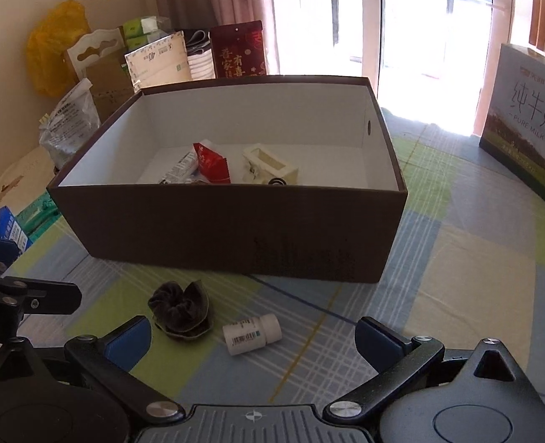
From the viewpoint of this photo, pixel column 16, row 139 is 1.19 metres away.
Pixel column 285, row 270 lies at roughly 0.30 metres from the camera.
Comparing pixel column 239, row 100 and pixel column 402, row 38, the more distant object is pixel column 402, row 38.
